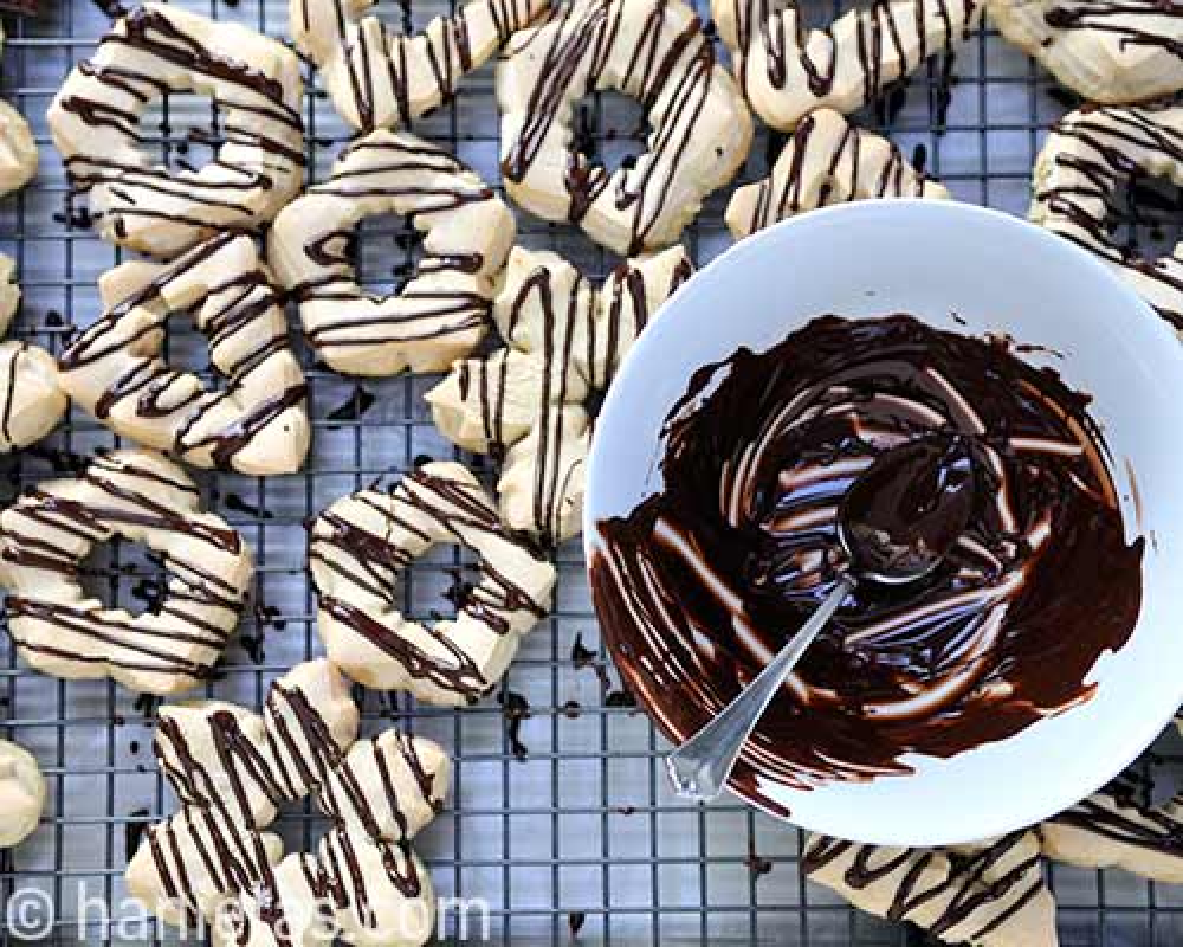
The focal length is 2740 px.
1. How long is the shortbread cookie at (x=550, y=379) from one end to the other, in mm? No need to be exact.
My estimate is 66 mm.
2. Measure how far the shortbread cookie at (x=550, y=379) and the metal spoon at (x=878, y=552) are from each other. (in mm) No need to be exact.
Approximately 94 mm.
